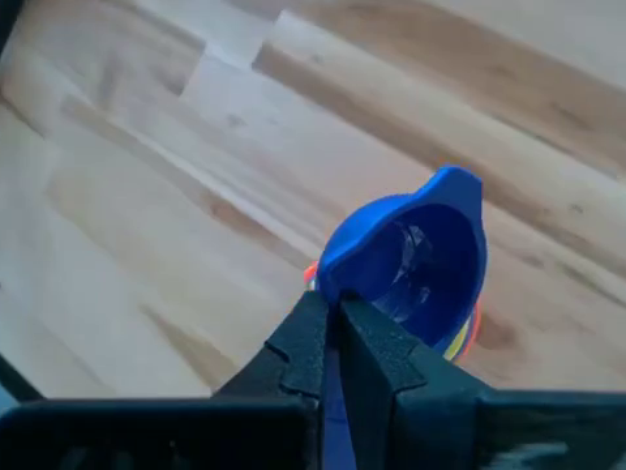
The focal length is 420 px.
### Check which of the point at x=603, y=281 and the point at x=73, y=380 is farther from the camera.
point at x=73, y=380

### how far away is the point at x=245, y=94 from the camera in this shot
Report lengths in centimeters. Number only.
29.7

### The point at x=407, y=171 or the point at x=78, y=35, farther from camera?
point at x=78, y=35

### Judging from the image, how far is the point at x=407, y=171 from the point at x=180, y=95? Report lengths in centimeters. Number only.
17.5

### Say the depth of the point at x=180, y=95. Report lengths in centimeters. Number only.
31.0

### Please verify whether the lens is less than 33 centimetres from the point at x=515, y=101.
Yes

